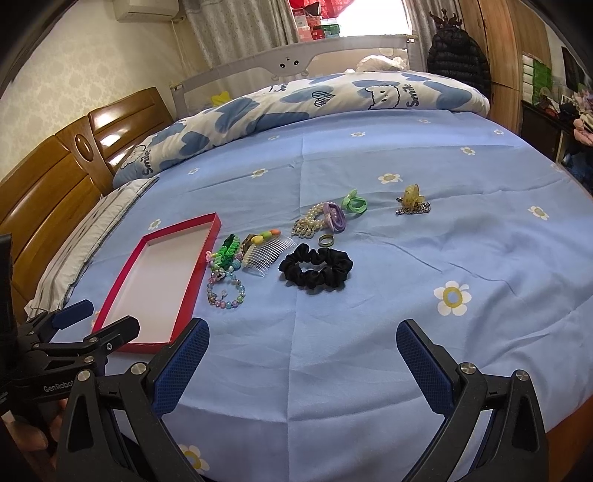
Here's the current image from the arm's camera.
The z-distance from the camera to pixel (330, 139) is 65.0cm.
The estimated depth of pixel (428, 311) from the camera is 20.6cm.
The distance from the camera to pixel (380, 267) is 27.3cm.
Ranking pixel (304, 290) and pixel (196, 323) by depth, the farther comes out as pixel (304, 290).
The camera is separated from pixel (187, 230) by 44.1cm.
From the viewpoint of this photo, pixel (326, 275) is 26.3cm away.
